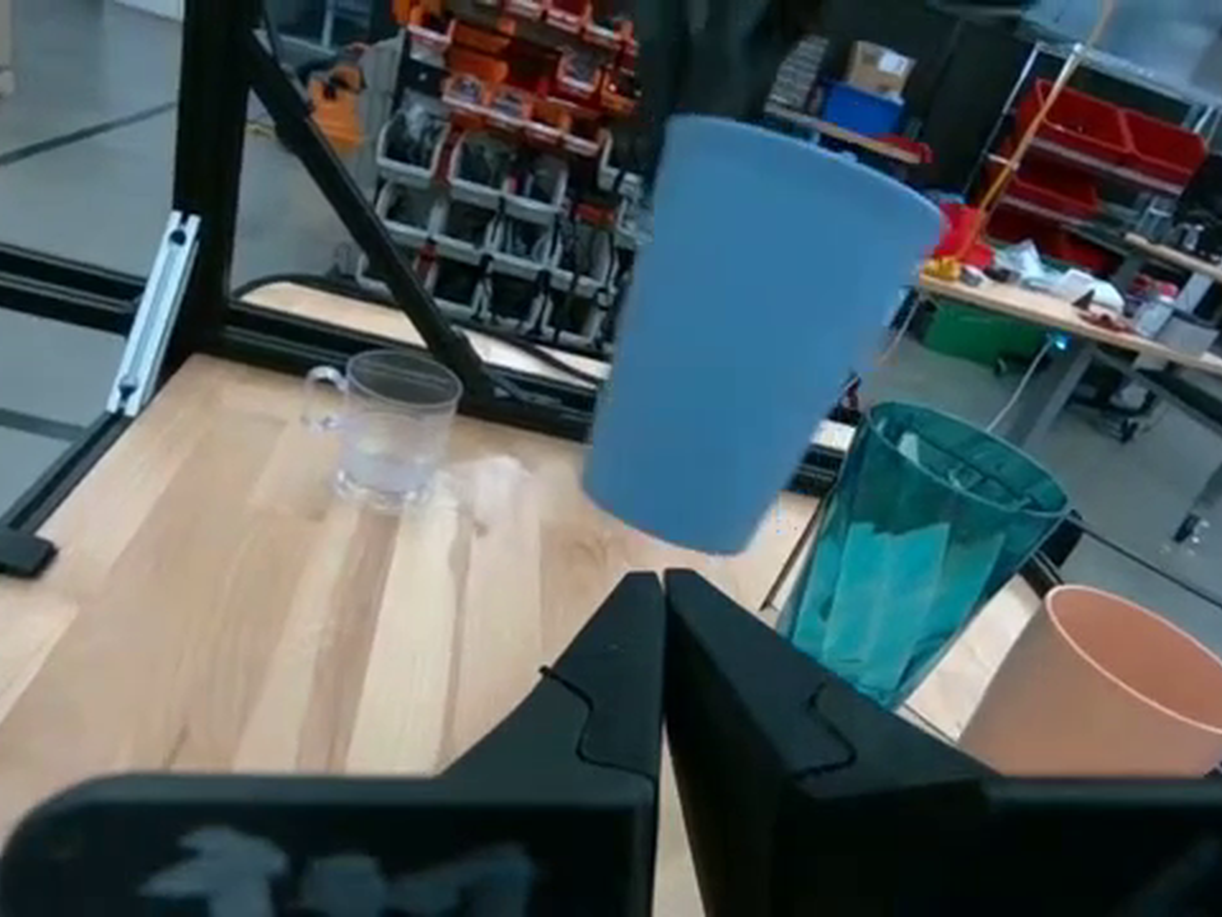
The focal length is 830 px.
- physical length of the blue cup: 109 mm
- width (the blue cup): 65 mm
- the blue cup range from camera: 211 mm
